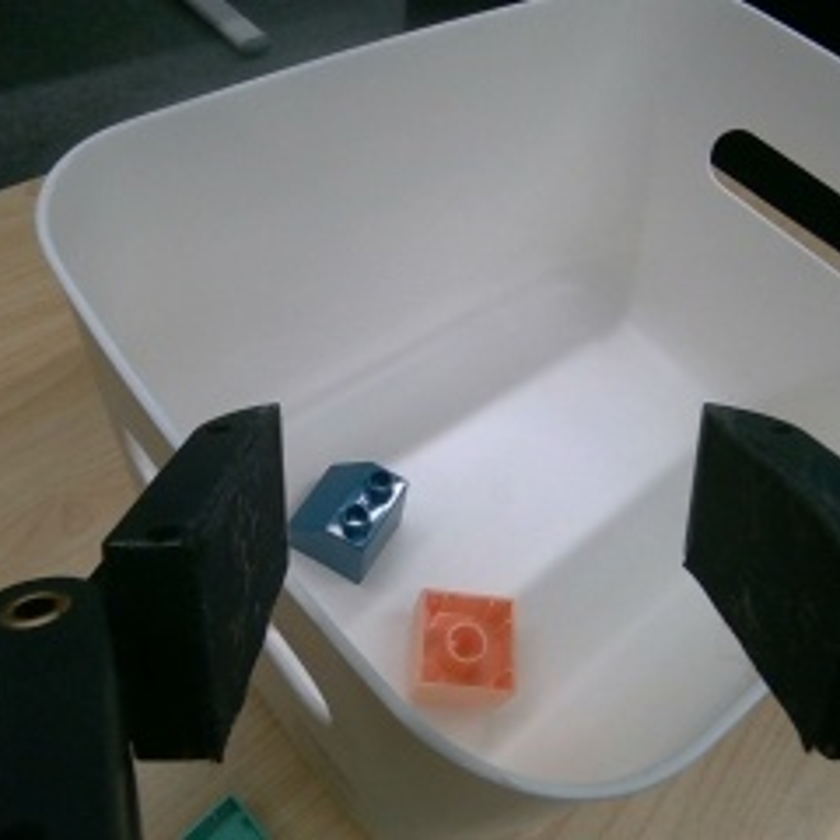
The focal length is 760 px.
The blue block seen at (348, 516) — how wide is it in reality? ~3.1 cm
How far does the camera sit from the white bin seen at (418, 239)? ~29.3 cm
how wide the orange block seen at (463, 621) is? ~3.3 cm
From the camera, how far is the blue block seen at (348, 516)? ~25.9 cm
